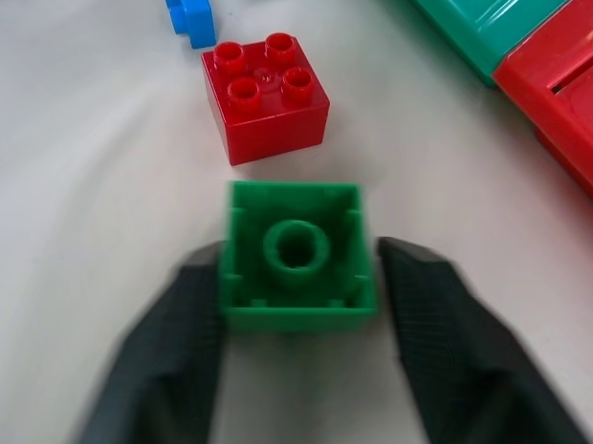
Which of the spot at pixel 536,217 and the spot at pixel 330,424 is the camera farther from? Looks like the spot at pixel 536,217.
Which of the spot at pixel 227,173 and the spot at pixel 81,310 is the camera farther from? Looks like the spot at pixel 227,173.
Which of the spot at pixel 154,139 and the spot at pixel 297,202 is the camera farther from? Looks like the spot at pixel 154,139.
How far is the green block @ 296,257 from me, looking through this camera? About 10.5 cm from the camera.
